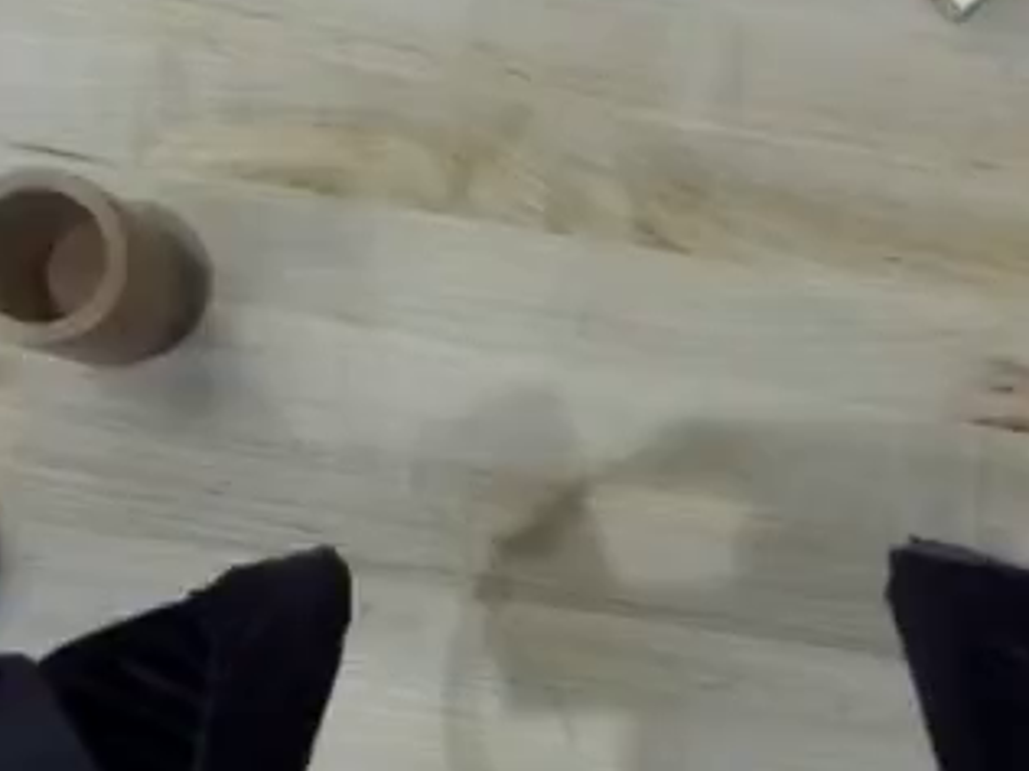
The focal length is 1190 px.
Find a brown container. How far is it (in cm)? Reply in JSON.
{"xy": [70, 265], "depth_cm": 42.2}
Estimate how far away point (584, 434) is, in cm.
44.1
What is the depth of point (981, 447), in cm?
44.4
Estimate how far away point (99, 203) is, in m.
0.381
